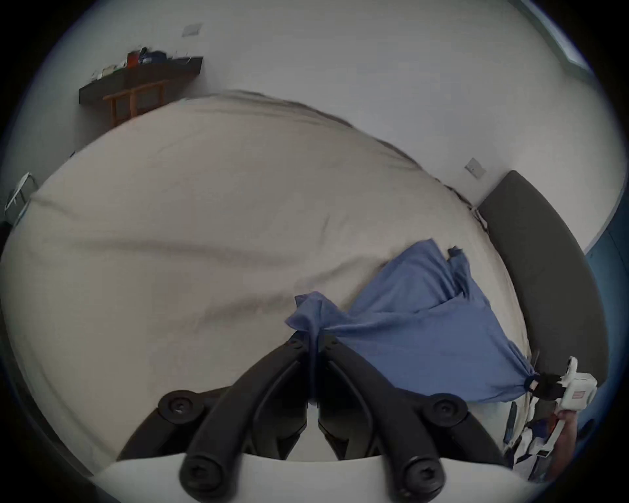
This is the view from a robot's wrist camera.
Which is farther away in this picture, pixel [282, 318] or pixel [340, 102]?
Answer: pixel [340, 102]
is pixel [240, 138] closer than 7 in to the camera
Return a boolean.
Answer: False
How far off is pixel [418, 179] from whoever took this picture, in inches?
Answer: 29.9
